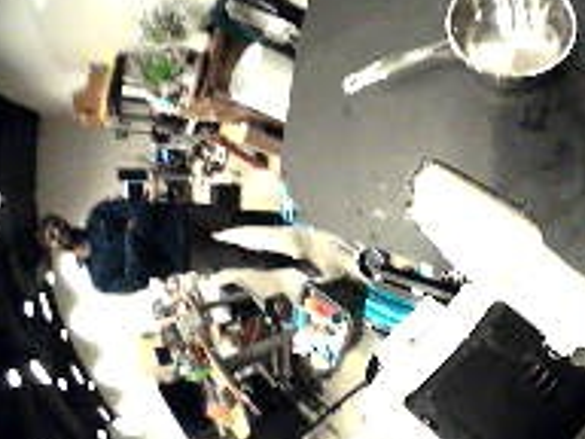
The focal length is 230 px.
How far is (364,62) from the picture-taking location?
410mm

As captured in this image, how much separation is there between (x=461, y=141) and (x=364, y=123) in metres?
0.20

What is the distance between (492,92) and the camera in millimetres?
227

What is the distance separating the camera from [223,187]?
277.3cm

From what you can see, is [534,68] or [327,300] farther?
[327,300]

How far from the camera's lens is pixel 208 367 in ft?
5.70

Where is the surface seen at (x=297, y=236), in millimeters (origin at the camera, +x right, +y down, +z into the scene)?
(35, 145, 2026)

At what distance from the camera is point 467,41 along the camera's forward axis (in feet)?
0.73

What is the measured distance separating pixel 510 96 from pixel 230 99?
4.055 feet

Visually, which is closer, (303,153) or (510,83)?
(510,83)

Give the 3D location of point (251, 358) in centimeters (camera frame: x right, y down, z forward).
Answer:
(-43.0, 125.7, 201.5)

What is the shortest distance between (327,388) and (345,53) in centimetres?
257.9

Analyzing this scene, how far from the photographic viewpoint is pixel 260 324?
281.9 centimetres

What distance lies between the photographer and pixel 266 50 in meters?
0.90

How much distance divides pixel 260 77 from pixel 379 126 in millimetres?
753

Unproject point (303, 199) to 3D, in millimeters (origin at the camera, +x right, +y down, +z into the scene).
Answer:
(25, -49, 588)

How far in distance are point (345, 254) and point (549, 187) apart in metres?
1.44

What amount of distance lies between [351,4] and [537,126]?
524mm

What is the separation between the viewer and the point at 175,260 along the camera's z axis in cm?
128.1

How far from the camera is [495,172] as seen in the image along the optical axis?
243mm

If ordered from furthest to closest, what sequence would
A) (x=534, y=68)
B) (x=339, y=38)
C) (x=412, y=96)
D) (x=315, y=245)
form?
1. (x=315, y=245)
2. (x=339, y=38)
3. (x=412, y=96)
4. (x=534, y=68)

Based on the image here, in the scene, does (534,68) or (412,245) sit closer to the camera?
(534,68)

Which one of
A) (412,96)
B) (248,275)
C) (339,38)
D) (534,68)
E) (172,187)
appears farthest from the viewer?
(172,187)
